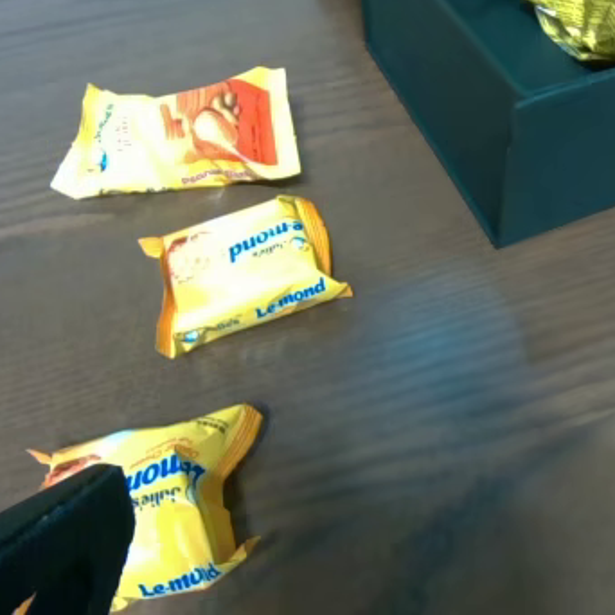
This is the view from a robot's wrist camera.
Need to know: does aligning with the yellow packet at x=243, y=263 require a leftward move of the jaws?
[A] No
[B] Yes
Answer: B
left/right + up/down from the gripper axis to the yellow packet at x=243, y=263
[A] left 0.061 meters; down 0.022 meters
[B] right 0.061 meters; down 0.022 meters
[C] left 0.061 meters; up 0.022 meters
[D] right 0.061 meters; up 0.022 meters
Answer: A
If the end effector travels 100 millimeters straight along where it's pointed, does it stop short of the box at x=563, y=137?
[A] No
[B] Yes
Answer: B
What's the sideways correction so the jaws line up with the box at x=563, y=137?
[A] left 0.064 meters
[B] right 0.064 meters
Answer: B
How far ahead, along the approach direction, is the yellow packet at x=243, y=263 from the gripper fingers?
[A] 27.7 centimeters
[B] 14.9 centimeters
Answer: B
